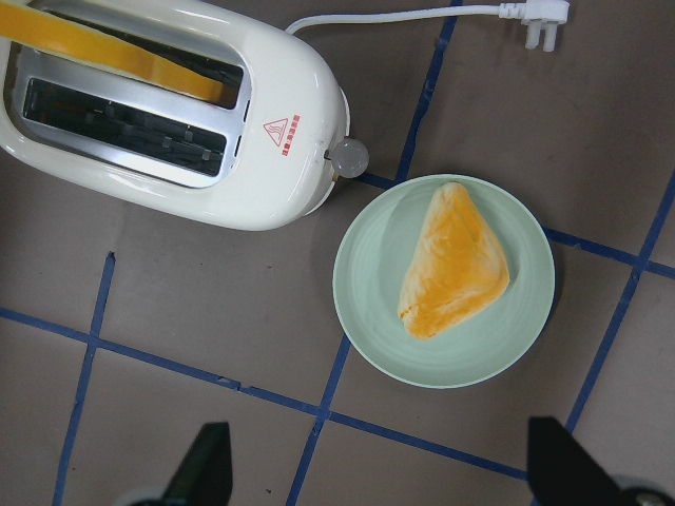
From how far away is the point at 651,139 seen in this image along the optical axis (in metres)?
0.43

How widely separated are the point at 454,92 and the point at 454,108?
0.01 metres

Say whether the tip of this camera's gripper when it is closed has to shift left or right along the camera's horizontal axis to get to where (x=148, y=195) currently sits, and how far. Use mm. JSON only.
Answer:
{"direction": "left", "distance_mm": 133}

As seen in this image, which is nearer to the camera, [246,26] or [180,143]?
[246,26]

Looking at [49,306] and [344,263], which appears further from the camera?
[49,306]

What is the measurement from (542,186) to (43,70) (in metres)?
0.40

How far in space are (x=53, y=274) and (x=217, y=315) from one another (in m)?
0.17

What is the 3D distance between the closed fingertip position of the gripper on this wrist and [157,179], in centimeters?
22.0

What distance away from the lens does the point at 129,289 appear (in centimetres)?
48.2

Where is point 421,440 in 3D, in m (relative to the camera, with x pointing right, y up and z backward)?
(0.078, -0.192, -0.491)

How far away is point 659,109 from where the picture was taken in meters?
0.43

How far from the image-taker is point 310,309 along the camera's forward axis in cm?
47.4

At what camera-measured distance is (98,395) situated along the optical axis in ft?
1.65

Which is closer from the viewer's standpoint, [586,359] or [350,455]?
[586,359]

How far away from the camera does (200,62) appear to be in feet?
0.99

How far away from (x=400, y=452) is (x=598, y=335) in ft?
0.74

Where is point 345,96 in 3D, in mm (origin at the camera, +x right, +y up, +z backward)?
(2, 135, -427)

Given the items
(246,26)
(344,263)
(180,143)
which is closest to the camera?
(246,26)

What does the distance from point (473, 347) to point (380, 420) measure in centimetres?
11.9

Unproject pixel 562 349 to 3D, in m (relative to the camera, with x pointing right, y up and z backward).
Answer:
(0.210, -0.096, -0.467)

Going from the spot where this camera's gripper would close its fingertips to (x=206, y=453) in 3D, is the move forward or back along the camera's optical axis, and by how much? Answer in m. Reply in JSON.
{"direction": "back", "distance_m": 0.036}

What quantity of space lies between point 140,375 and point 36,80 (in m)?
0.30

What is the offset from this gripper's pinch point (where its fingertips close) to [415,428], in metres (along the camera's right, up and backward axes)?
(0.061, -0.119, -0.329)

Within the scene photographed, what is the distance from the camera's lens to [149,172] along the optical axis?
0.31m

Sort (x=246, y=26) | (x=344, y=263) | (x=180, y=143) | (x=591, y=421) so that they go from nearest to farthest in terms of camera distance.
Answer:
(x=246, y=26) < (x=180, y=143) < (x=344, y=263) < (x=591, y=421)

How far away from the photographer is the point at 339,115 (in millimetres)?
320

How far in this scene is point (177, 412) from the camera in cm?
50.1
